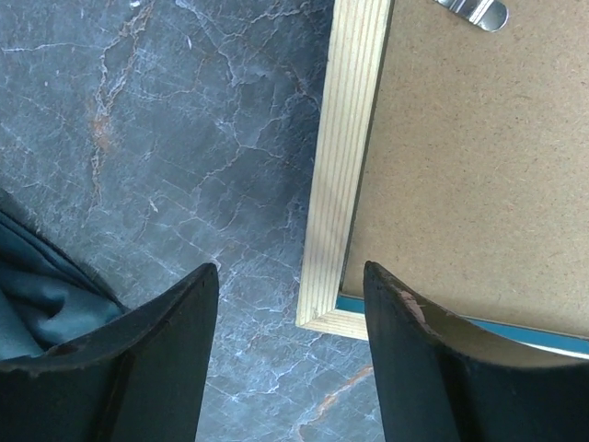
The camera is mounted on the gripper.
Q: What is the distance between the camera and the surface at (345, 75) (cm)? Return JSON.
A: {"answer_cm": 11.7}
Q: How far into the scene is the surface at (441, 91), counting from the camera (cm)? Return JSON.
A: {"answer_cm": 12.5}
Q: Say the depth of the surface at (14, 21). [cm] Return JSON.
A: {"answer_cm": 14.5}
